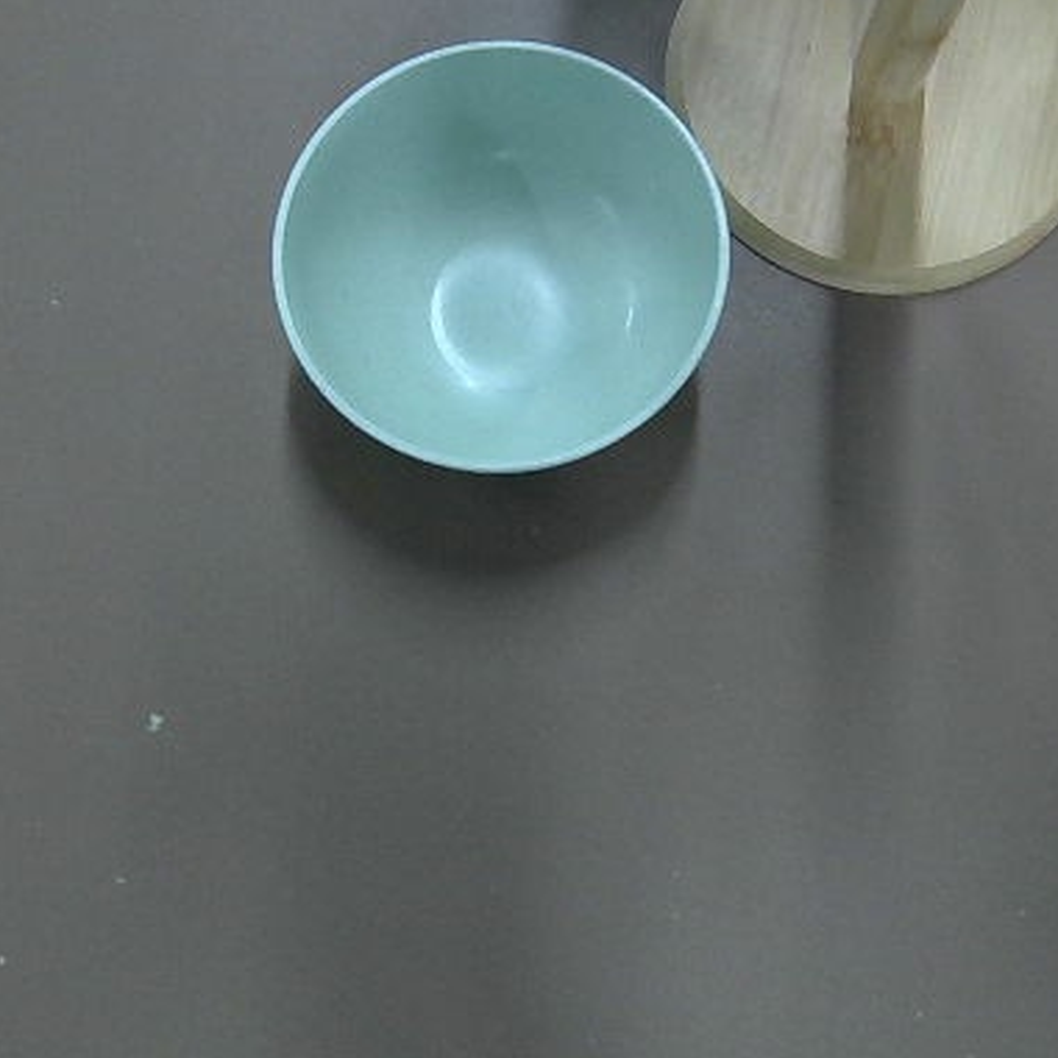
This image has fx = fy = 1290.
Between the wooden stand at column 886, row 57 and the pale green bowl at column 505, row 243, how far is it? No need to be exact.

approximately 13 cm

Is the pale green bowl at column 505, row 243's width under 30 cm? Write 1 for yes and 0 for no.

1

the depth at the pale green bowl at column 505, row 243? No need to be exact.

approximately 43 cm

